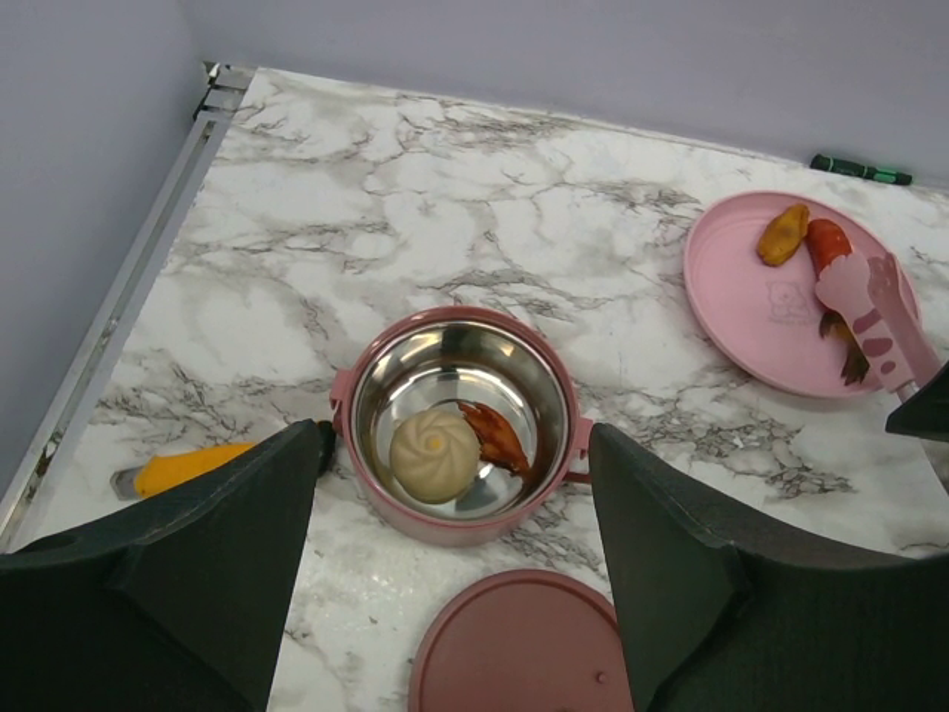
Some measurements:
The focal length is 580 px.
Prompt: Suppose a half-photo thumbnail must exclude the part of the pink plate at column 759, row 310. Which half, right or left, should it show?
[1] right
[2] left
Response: [2]

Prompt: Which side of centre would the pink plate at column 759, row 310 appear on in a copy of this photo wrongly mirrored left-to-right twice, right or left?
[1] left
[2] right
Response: [2]

